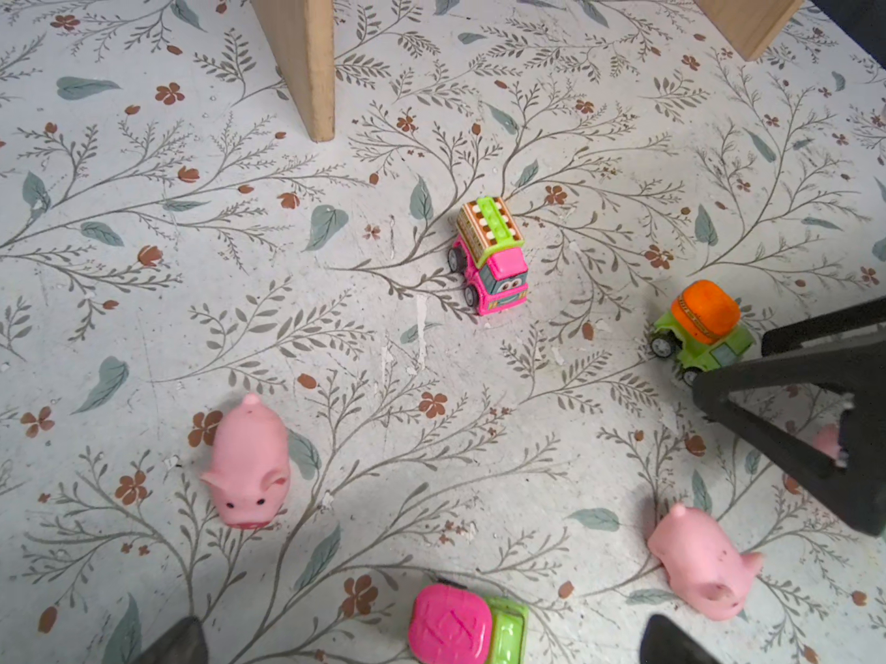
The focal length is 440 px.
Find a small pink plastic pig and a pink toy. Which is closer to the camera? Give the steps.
Small pink plastic pig: at (715, 574), depth ≈ 18.7 cm
Pink toy: at (450, 628), depth ≈ 15.5 cm
Comparison: 15.5 < 18.7
Closer to the camera: pink toy
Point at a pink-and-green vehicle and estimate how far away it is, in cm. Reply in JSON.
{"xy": [484, 253], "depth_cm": 22.1}
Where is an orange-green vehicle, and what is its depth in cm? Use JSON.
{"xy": [697, 332], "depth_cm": 23.0}
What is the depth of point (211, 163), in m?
0.25
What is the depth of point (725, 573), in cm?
18.7
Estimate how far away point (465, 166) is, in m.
0.28
